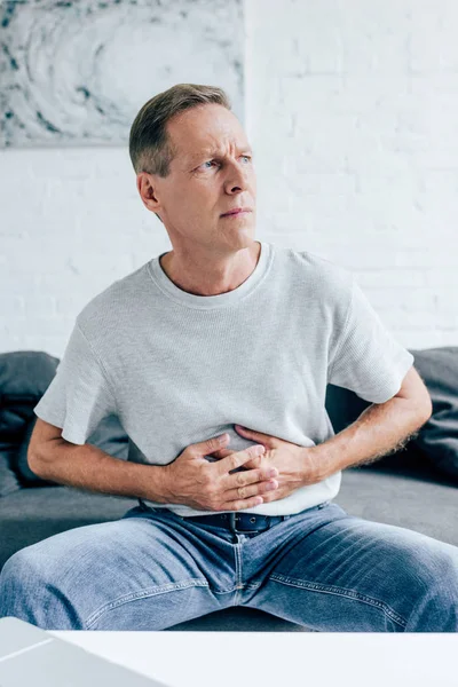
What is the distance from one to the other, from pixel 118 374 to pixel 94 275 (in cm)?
120

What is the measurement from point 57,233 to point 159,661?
202cm

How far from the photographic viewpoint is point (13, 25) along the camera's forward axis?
2564 mm

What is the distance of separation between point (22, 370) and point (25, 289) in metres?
0.51

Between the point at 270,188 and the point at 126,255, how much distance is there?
0.52 meters

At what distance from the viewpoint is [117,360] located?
1.47 m

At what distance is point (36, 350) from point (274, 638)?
1779mm

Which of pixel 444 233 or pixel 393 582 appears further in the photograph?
pixel 444 233

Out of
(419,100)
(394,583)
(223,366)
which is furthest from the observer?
(419,100)

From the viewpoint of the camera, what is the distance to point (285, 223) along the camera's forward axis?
8.45 ft

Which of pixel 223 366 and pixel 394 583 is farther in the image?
pixel 223 366

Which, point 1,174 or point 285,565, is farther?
point 1,174

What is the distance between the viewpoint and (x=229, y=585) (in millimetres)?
1352

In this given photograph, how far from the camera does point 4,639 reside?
2.32ft

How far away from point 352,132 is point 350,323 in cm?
128

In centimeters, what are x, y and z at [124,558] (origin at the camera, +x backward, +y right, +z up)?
(-129, -17, -35)

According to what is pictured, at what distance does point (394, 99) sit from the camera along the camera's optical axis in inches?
99.1

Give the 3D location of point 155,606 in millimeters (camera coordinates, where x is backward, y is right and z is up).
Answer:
(-1290, -121, -429)

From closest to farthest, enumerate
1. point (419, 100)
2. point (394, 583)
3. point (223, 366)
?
point (394, 583) < point (223, 366) < point (419, 100)

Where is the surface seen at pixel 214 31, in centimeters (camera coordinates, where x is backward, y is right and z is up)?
(-251, -5, 99)

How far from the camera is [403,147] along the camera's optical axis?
2.53 m

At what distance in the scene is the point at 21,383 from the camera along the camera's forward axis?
2.18 metres

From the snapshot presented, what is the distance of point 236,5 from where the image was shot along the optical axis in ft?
8.21
